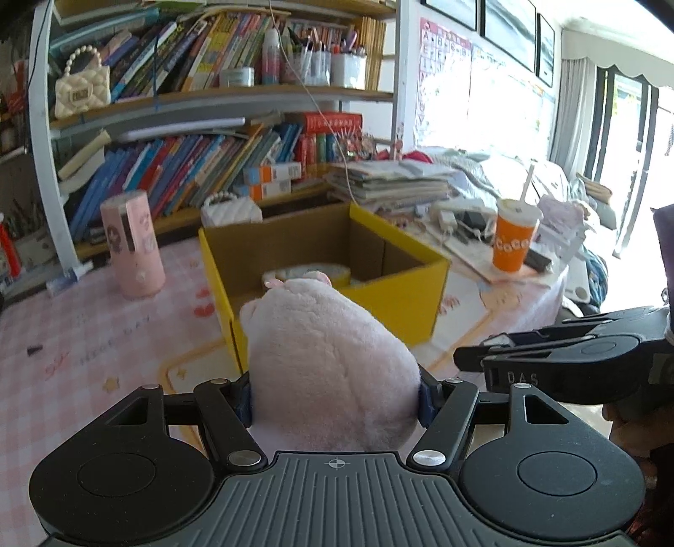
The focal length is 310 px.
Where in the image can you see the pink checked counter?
(84, 337)

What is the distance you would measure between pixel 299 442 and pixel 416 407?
4.6 cm

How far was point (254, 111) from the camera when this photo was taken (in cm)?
77.5

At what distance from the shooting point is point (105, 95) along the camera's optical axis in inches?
15.38

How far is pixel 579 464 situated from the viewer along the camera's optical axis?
0.151 feet

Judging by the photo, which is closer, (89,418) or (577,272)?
(89,418)

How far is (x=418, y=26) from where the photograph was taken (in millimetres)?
1040

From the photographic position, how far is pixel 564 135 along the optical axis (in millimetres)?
2545

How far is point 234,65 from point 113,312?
24.18 inches

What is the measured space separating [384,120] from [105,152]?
39.46 inches

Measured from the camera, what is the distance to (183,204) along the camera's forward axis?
27.15 inches

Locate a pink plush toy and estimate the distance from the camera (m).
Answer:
(329, 362), 0.108 m

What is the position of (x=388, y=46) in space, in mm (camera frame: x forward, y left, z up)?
(780, -160, 789)

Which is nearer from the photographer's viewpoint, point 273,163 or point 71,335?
point 71,335

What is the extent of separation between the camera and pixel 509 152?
2.00 m

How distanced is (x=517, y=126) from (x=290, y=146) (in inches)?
83.93

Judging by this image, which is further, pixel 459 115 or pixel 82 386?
pixel 459 115

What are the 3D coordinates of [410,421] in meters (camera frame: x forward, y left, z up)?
(0.110, -0.027, -0.050)

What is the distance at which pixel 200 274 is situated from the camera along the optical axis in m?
0.52
